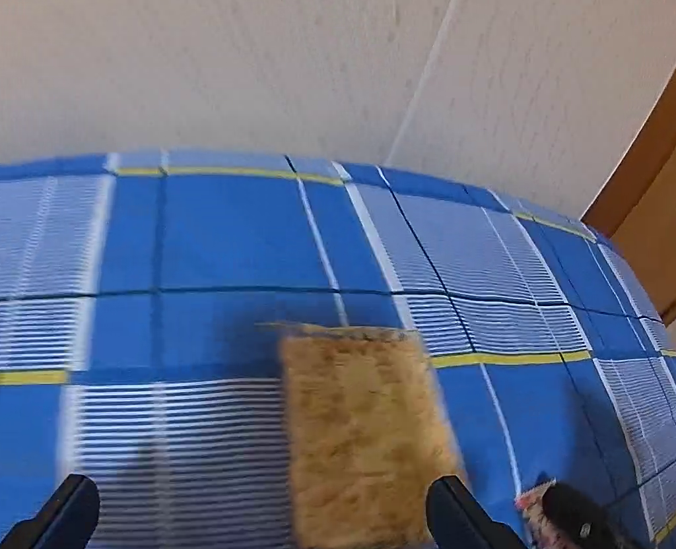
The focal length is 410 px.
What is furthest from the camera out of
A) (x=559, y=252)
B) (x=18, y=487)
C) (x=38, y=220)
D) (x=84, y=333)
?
(x=559, y=252)

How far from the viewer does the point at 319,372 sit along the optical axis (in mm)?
165

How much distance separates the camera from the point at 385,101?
34.5cm

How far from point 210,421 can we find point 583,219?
61.1 centimetres

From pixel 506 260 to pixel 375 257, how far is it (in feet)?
0.420

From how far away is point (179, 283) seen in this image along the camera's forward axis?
7.81 inches

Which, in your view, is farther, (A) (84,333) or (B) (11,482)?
(A) (84,333)

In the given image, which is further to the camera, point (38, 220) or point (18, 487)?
point (38, 220)

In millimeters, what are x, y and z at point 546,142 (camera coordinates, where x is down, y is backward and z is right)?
(-165, -421, 250)

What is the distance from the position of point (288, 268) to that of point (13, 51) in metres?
0.267

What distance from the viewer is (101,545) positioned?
0.104 metres

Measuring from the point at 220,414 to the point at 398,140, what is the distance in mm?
312

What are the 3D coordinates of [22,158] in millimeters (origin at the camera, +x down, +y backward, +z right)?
(-117, -260, -255)

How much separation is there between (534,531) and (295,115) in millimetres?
341

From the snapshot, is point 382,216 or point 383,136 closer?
point 382,216

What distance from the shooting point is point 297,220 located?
26.0cm

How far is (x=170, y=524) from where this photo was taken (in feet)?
0.390

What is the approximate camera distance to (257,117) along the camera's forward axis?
12.64 inches

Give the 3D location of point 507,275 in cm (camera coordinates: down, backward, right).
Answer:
(-0.4, -30.1, 13.4)

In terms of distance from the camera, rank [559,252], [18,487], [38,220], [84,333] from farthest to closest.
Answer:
[559,252] → [38,220] → [84,333] → [18,487]

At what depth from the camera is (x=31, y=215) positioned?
0.201 metres

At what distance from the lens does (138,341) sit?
6.64 inches

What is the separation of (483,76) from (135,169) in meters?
0.318
